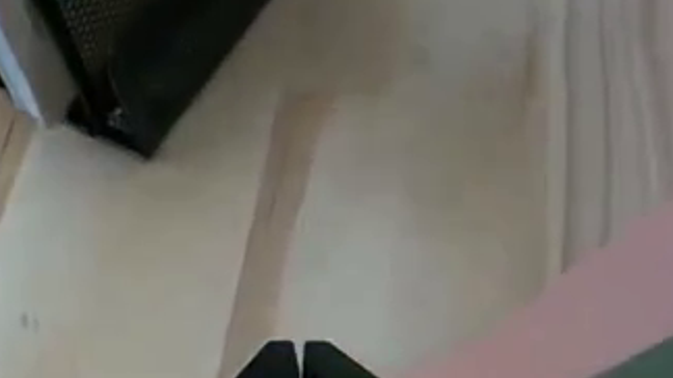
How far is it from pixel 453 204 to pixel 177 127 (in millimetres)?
102

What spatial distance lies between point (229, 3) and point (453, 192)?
114mm

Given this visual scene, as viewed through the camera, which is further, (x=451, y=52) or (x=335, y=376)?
(x=451, y=52)

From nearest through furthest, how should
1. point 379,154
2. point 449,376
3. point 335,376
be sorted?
1. point 335,376
2. point 449,376
3. point 379,154

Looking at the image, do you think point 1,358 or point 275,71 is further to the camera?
point 275,71

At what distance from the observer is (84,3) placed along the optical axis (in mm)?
203

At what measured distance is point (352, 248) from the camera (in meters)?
0.217

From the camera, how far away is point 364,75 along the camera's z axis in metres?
0.254

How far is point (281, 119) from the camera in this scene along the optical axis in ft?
0.806

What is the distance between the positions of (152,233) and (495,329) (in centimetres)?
11.3

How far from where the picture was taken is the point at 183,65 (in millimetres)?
248

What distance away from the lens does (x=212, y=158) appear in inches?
9.38

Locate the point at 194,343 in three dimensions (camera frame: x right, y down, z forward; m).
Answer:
(-0.044, 0.048, 0.202)

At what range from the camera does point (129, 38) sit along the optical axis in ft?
0.739

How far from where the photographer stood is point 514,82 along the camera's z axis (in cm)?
24.9

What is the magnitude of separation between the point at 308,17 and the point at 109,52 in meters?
0.085

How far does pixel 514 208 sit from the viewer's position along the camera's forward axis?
22.2cm

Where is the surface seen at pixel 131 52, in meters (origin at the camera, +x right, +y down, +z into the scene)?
(-0.071, -0.047, 0.228)

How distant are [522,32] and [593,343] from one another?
0.387 feet

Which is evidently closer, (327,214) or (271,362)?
(271,362)

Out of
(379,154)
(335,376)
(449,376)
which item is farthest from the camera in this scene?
(379,154)

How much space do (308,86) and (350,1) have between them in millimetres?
44

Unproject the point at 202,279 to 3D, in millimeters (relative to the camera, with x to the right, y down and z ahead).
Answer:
(-44, 29, 213)
